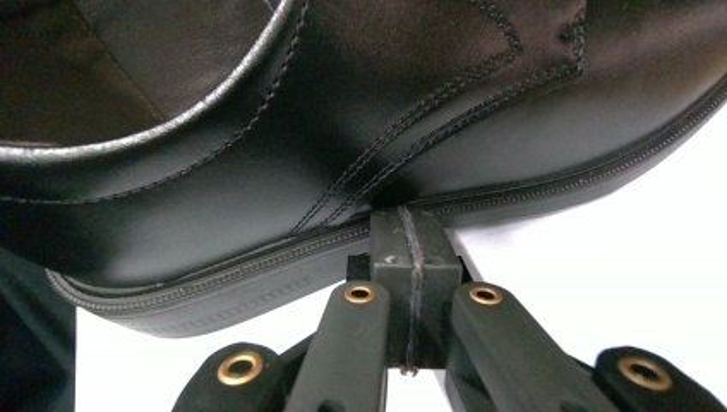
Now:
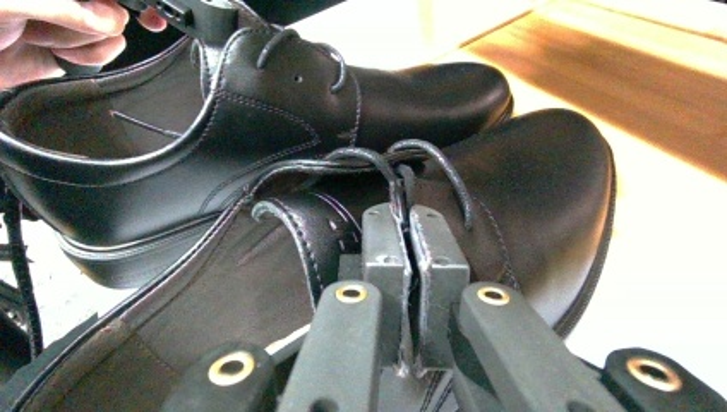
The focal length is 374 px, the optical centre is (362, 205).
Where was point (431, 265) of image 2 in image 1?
moved
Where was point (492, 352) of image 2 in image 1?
on the gripper
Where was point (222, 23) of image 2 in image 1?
out of view
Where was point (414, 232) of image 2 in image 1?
moved
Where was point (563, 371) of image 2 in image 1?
on the gripper
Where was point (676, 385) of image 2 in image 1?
on the gripper
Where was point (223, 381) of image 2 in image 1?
on the gripper
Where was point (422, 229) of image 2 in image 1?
moved
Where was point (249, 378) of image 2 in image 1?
on the gripper
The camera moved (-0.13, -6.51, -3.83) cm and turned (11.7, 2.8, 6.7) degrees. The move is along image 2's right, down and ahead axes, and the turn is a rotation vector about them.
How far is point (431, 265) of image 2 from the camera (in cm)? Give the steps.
In image 1: it moved, so can't triangulate
Estimated depth ≈ 7.5 cm
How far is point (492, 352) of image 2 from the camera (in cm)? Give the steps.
In image 1: it moves with the camera, so can't triangulate
Estimated depth ≈ 5.5 cm
